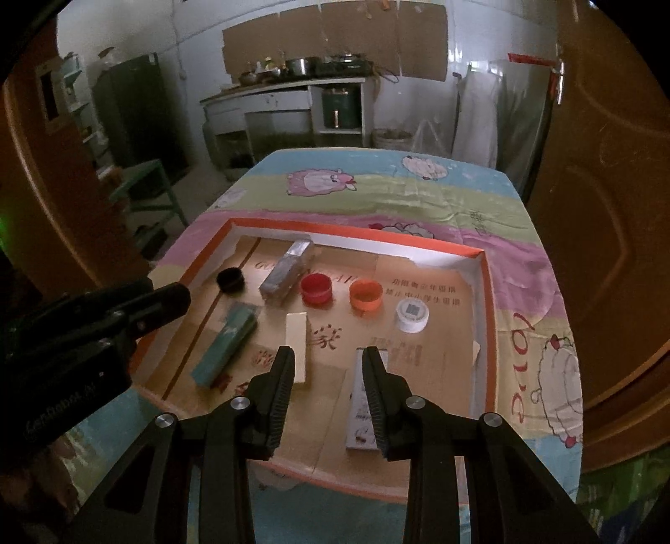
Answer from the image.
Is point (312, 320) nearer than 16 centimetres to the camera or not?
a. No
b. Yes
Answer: a.
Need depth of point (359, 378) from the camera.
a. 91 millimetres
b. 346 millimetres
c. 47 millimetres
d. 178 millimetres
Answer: d.
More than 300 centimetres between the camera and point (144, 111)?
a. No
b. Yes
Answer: a.
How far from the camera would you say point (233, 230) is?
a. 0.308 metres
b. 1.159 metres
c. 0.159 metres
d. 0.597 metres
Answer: a.
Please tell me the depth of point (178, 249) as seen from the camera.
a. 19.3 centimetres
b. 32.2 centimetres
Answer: b.
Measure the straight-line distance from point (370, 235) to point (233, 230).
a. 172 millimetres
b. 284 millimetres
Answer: a.
